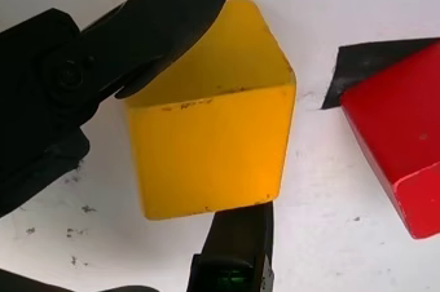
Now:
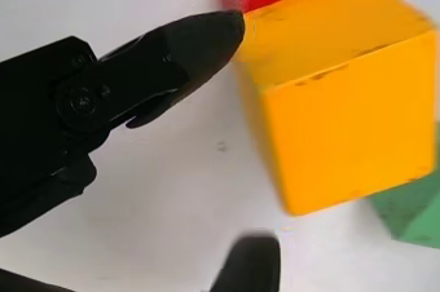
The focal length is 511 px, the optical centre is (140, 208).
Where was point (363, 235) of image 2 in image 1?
out of view
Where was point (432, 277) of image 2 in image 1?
out of view
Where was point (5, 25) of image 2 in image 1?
hidden
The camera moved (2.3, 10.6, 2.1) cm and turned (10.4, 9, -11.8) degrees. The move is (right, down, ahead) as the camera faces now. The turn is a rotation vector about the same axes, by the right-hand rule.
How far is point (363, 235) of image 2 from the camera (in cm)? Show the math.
In image 1: out of view, so can't triangulate
Depth ≈ 31.7 cm
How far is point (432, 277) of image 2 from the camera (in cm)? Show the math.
In image 1: out of view, so can't triangulate
Depth ≈ 35.2 cm
